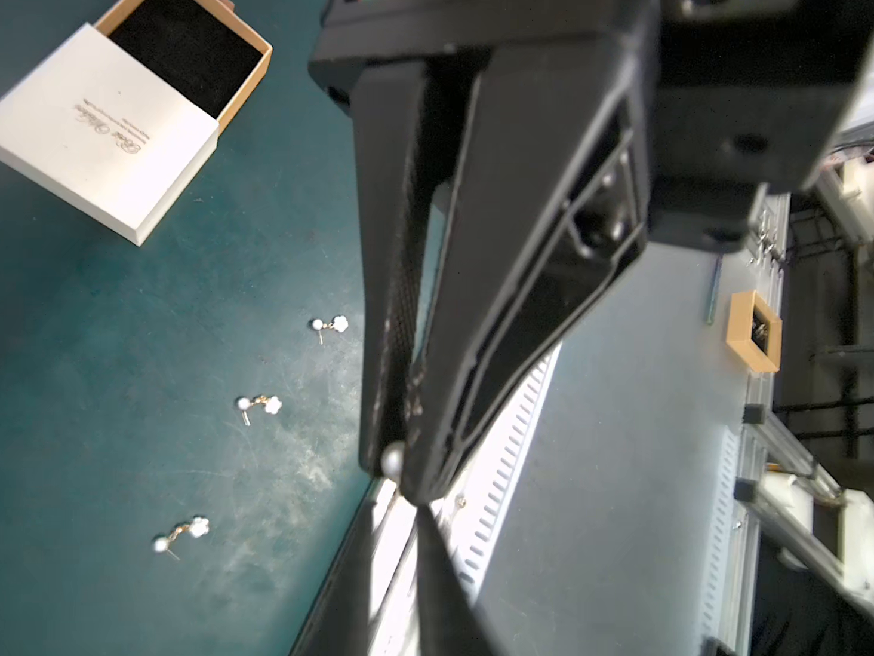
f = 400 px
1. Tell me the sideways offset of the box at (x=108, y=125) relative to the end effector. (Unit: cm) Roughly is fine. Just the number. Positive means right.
-18
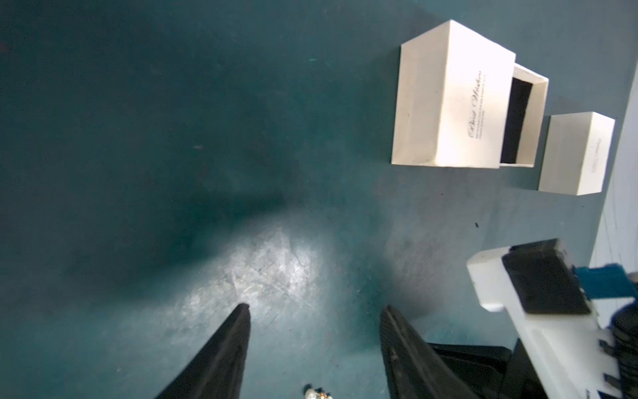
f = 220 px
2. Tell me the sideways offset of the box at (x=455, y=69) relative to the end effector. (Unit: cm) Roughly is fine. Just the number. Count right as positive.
+8
